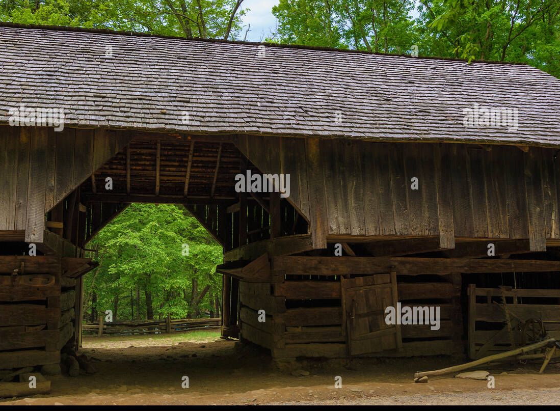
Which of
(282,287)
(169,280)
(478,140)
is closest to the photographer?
(478,140)

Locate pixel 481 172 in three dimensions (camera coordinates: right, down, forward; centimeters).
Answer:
(364, -60, 922)

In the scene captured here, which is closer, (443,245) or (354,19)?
(443,245)

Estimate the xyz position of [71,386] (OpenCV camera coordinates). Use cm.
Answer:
(-364, 316, 863)

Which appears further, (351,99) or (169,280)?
(169,280)

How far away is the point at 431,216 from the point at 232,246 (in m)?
7.43

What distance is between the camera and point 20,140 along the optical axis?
760 centimetres

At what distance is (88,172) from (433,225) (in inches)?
230

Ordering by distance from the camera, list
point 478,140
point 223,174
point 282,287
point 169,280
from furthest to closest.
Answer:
point 169,280, point 223,174, point 282,287, point 478,140

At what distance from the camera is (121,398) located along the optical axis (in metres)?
7.52

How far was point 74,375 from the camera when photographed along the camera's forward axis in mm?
9645

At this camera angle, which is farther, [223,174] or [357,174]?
[223,174]

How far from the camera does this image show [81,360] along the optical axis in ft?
35.0

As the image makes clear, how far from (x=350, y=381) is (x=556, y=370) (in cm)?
436

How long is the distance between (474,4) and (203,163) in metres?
6.76

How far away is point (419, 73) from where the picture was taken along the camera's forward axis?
11769 millimetres

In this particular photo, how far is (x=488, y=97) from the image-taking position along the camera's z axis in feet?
34.4

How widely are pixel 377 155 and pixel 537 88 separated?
17.1ft

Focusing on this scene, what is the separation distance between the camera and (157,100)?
819 cm

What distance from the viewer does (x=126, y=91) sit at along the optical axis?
837 centimetres

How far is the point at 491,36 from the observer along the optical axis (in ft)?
67.2

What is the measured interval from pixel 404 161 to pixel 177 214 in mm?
13701

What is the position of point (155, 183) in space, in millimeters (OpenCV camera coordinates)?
(-3302, -593, 13192)
